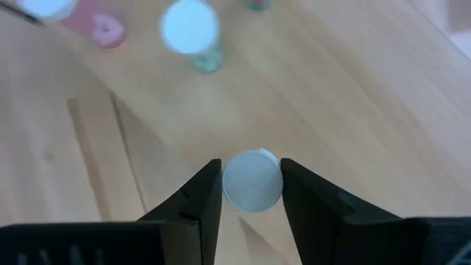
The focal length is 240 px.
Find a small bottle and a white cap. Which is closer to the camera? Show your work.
Small bottle: at (108, 36), depth ≈ 16.7 cm
White cap: at (188, 22), depth ≈ 11.4 cm
Comparison: 11.4 < 16.7
Closer: white cap
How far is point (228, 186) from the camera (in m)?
0.10
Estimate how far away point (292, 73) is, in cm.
17.3
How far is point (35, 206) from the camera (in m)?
0.23
